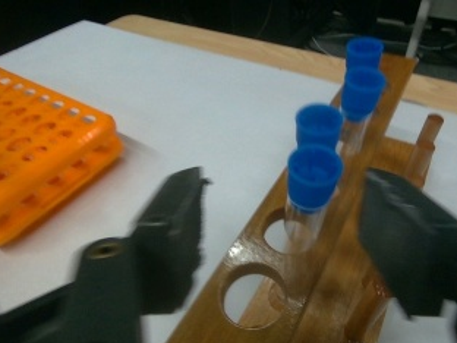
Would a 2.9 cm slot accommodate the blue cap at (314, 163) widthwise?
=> Yep
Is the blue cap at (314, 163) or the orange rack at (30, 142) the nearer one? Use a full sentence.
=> Between the blue cap at (314, 163) and the orange rack at (30, 142), the one more in the foreground is the blue cap.
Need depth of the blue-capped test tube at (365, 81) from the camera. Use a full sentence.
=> Looking through the camera, the blue-capped test tube at (365, 81) is about 13.1 cm away.
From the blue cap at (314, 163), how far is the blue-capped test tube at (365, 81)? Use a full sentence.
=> The 3D distance between the blue cap at (314, 163) and the blue-capped test tube at (365, 81) comes to 5.5 cm.
